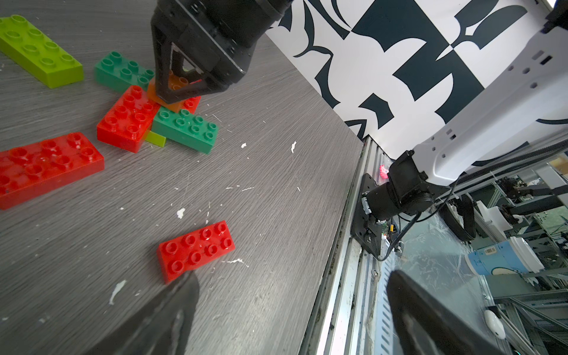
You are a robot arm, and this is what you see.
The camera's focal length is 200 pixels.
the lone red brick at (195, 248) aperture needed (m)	0.031
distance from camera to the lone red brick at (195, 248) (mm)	189
